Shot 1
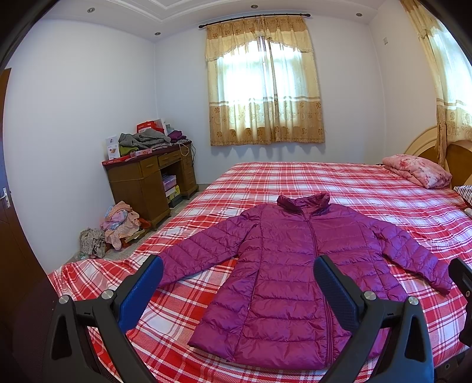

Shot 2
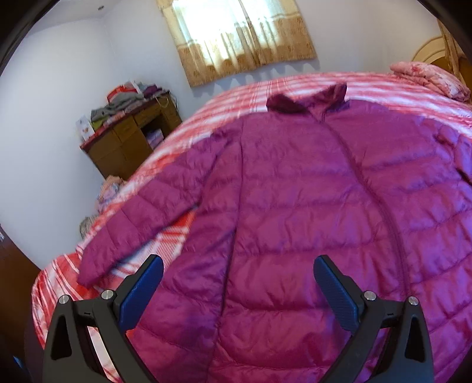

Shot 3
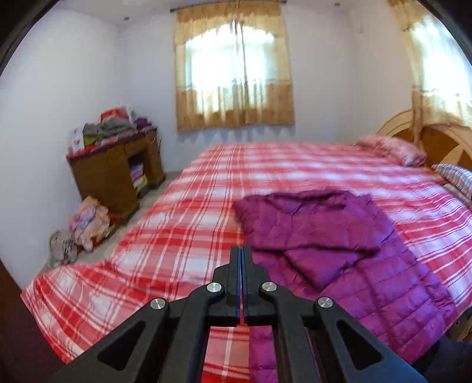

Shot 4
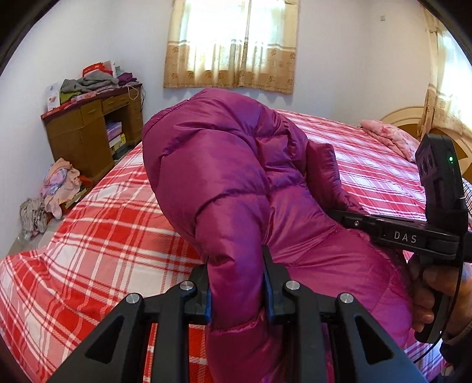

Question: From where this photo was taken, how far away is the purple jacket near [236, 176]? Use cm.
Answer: Roughly 12 cm.

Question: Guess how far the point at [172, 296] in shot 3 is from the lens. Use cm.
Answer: About 28 cm from the camera.

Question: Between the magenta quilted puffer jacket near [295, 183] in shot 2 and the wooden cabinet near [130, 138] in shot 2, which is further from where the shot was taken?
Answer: The wooden cabinet is further.

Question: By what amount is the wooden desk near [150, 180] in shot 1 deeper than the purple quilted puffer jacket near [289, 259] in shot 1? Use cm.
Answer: Around 125 cm, I think.

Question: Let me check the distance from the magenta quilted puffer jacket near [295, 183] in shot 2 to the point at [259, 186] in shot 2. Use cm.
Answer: Close to 4 cm.

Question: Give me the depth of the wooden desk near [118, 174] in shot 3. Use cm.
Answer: It's 139 cm away.

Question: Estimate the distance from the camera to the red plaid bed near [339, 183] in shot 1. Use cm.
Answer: Maybe 92 cm.

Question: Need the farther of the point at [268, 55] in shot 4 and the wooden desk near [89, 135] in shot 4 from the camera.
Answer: The point at [268, 55] in shot 4 lies farther out.

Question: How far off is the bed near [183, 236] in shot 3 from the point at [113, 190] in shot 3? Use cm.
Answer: Around 133 cm.

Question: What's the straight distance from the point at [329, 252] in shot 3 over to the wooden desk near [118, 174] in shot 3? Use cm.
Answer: That's roughly 168 cm.

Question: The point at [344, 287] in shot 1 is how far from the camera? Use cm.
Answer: 7 cm, roughly.

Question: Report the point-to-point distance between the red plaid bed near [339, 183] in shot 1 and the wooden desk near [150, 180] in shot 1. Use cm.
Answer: About 162 cm.

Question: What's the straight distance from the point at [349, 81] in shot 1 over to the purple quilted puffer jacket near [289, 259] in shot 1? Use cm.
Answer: About 244 cm.

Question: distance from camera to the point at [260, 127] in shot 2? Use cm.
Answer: It's about 33 cm away.

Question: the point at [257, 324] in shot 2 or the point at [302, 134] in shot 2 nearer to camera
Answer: The point at [257, 324] in shot 2 is closer to the camera.

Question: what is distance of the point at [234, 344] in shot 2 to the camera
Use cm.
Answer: Approximately 10 cm.

